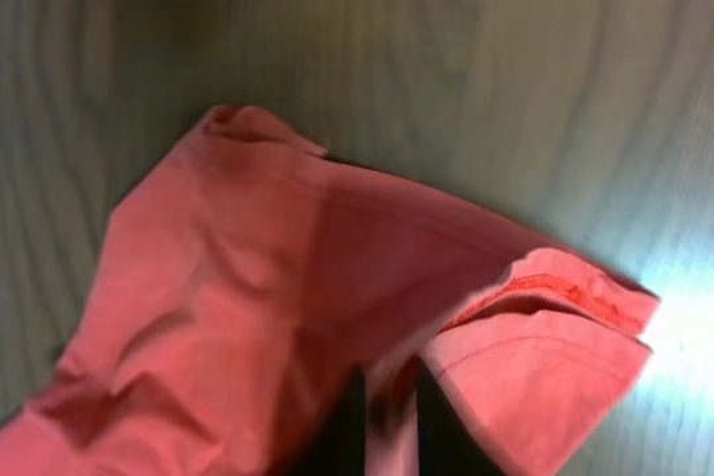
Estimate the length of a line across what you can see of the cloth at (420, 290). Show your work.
Actual size ≈ 28.4 cm
Opposite edges: (91, 290), (645, 290)
Apparent size = 645 − 91 = 554 px
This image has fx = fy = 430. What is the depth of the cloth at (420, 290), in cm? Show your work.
Distance from the camera = focal length × actual size / apparent size = 430 × 28.4 / 554 = 22.0 cm
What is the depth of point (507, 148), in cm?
19.3
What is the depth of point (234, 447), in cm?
24.0
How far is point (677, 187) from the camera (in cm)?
18.4
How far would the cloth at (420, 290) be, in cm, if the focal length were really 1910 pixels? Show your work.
Distance from the camera = focal length × actual size / apparent size = 1910 × 28.4 / 554 = 97.9 cm
